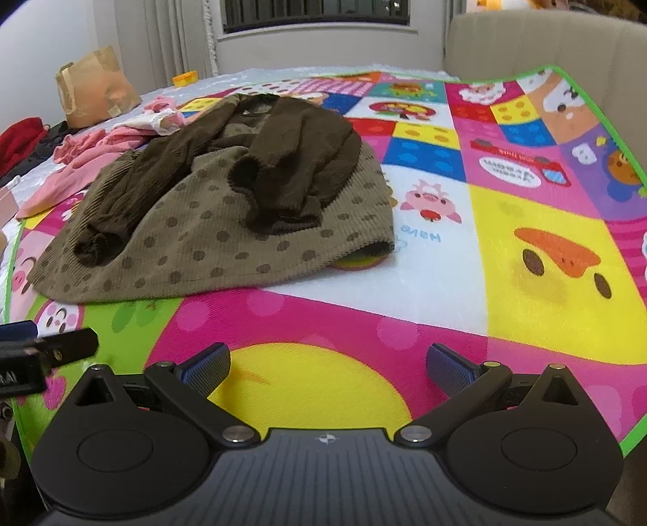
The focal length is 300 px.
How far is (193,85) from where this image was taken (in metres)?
1.04

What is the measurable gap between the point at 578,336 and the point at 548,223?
0.14 metres

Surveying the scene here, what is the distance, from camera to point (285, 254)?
20.7 cm

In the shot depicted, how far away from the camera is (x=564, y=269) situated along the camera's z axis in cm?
20.1

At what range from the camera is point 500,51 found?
23.29 inches

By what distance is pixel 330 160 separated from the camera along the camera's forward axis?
0.27 meters

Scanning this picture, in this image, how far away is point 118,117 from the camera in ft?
2.81

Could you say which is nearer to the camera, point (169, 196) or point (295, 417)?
point (295, 417)

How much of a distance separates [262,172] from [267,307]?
9.3 centimetres

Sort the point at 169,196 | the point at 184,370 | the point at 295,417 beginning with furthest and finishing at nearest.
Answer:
the point at 169,196 → the point at 295,417 → the point at 184,370

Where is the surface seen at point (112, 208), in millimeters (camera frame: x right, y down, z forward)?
(-199, -60, 224)

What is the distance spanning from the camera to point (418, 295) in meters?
0.18

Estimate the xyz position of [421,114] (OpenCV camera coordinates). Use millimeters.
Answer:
(177, -297, 490)

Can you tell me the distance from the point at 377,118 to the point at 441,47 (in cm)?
190.4

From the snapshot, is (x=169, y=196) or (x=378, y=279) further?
(x=169, y=196)

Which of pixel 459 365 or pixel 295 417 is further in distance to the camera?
pixel 295 417

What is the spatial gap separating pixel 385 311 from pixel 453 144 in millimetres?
317

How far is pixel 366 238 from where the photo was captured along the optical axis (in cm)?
18.9

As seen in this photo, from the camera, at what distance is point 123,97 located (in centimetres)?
84.7

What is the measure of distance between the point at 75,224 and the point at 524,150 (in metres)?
0.62

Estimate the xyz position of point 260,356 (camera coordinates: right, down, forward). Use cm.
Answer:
(-3.7, 4.5, 15.9)

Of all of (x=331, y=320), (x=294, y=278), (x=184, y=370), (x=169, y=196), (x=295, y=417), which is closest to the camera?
(x=184, y=370)

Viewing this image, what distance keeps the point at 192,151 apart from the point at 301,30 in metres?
2.10
